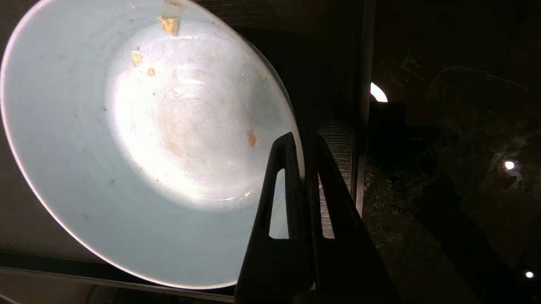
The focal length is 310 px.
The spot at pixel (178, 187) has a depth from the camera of 6.5 inches.
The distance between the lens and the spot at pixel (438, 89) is 5.5 inches.
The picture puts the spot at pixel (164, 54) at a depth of 5.7 inches.
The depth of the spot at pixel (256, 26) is 5.9 inches.
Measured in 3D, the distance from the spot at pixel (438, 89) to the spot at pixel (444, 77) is 0.2 inches.
